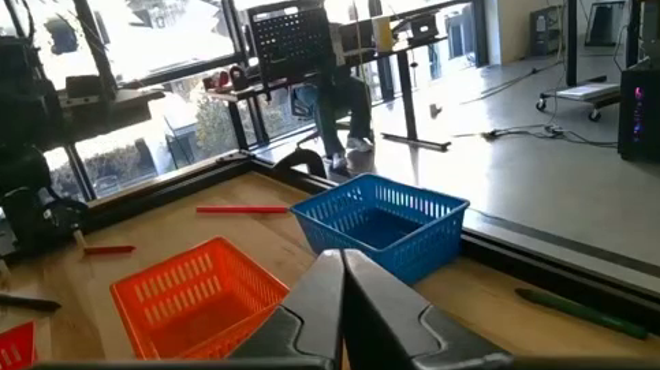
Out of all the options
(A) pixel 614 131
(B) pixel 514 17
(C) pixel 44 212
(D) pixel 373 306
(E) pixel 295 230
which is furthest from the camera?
(B) pixel 514 17

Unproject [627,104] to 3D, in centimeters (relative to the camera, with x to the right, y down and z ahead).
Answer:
(158.3, -42.9, 244.0)

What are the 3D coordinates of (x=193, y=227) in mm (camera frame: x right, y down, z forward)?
(-196, 61, 622)

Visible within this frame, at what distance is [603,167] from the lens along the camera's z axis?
97.38 inches

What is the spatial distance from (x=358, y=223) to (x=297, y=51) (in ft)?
6.975

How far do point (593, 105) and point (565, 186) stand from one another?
142.8cm

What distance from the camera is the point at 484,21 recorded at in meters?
5.245

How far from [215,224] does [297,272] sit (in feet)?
0.671

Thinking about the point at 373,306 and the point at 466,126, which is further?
the point at 466,126

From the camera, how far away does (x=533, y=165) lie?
2.666m

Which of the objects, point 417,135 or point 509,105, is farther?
point 509,105

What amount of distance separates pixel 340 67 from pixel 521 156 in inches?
49.44

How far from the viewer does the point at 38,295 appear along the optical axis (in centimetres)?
51.3

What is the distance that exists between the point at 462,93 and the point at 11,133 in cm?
452.1

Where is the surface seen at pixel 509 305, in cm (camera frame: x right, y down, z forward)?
(14.2, 9.6, 35.8)

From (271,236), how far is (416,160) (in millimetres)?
2676

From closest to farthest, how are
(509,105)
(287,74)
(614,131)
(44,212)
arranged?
(44,212), (287,74), (614,131), (509,105)

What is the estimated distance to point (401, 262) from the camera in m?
0.378

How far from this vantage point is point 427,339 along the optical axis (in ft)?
0.208

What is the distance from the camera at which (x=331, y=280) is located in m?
0.085

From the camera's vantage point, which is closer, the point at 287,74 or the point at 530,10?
the point at 287,74

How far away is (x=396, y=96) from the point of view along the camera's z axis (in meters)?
4.059

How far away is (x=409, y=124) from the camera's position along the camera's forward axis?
3.517 metres
